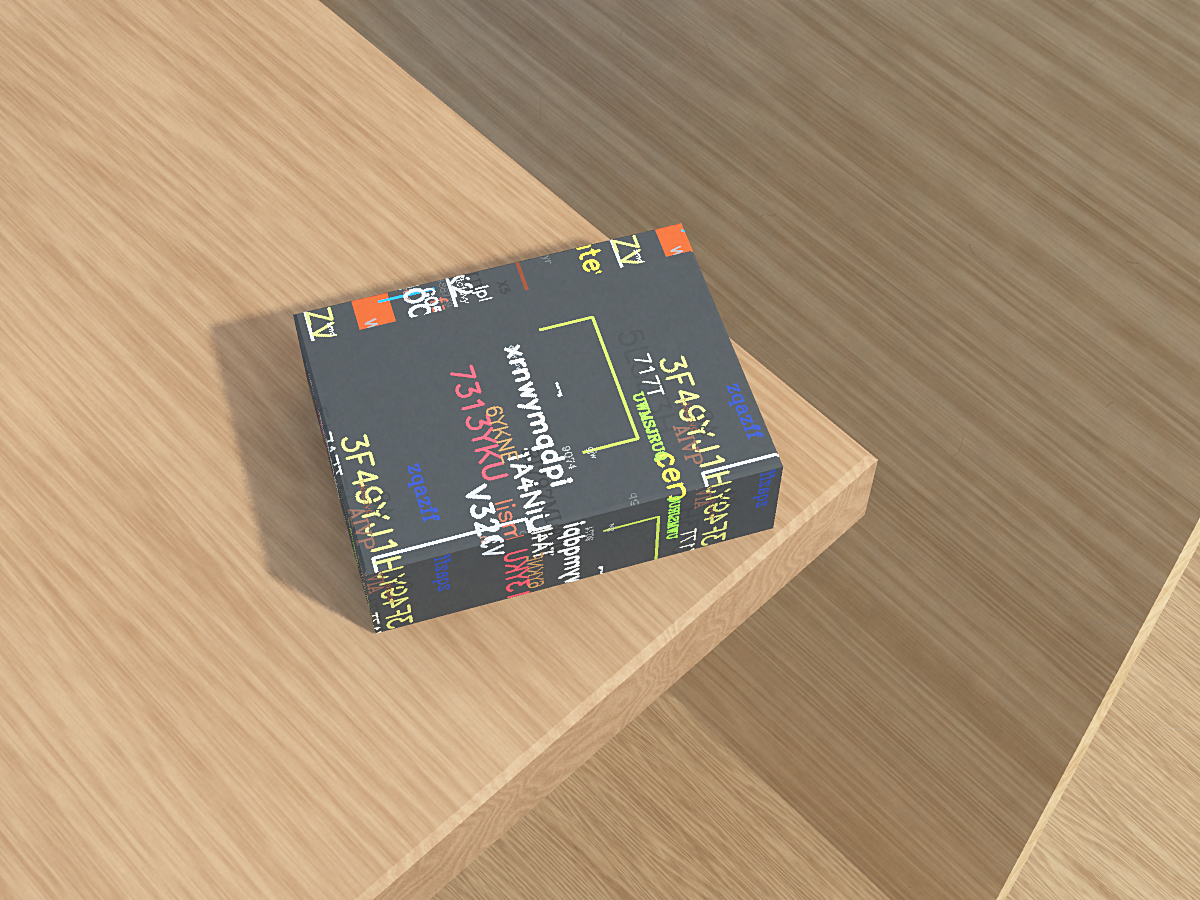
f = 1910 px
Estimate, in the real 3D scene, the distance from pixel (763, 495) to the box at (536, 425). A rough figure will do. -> Roughly 5 cm in a straight line.
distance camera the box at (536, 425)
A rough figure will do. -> Roughly 43 cm.
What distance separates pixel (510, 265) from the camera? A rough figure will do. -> 45 cm from the camera.
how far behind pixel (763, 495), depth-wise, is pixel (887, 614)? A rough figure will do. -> 66 cm more distance.
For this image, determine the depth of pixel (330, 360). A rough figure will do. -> 44 cm, roughly.
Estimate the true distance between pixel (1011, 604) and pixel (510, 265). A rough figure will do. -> Roughly 59 cm in a straight line.
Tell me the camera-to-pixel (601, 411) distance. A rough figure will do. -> 43 cm, roughly.
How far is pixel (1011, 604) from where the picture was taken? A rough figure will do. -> Its depth is about 98 cm.
